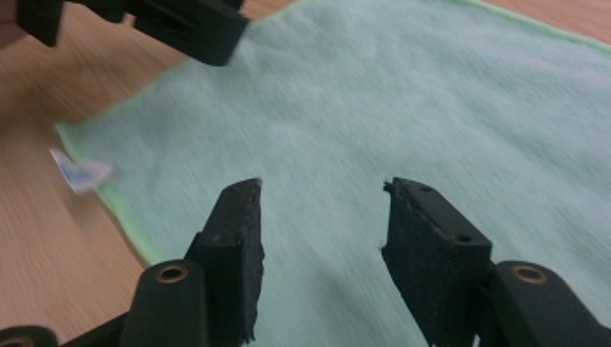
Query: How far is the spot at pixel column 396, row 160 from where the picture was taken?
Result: Close to 17.7 cm.
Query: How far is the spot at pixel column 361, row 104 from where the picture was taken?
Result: Close to 20.3 cm.
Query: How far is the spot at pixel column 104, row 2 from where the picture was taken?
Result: Close to 13.1 cm.
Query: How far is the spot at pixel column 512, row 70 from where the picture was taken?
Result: Close to 21.3 cm.
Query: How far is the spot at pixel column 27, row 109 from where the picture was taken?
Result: Close to 21.7 cm.
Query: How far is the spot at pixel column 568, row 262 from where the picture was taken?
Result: Close to 14.1 cm.
